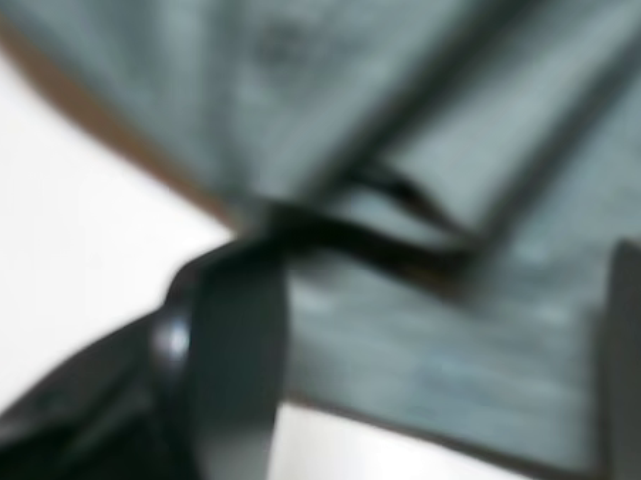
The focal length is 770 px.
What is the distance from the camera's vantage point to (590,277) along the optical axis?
0.133 meters

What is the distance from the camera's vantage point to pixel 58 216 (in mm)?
181

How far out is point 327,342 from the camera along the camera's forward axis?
156mm

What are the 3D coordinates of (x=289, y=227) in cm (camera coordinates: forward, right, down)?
(15.6, -0.5, -0.2)

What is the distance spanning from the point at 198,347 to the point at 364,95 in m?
0.061

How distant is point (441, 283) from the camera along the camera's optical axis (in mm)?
147

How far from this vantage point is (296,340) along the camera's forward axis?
158 mm

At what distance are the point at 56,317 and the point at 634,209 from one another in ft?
0.413

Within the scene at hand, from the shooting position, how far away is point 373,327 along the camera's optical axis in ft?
0.500

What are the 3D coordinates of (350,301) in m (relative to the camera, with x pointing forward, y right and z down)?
(0.155, 0.006, 0.013)

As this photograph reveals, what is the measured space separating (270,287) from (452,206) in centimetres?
3.5

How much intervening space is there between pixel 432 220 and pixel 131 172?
72 mm

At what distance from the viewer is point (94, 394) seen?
8.3 centimetres

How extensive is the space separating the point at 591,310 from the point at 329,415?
0.060 metres

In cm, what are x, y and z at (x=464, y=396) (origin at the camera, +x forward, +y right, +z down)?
(14.4, 2.8, 3.0)

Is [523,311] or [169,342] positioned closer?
[169,342]

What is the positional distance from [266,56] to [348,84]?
0.101ft

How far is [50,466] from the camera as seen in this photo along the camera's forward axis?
0.073 m

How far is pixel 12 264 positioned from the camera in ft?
0.609

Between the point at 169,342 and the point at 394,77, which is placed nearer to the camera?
the point at 169,342
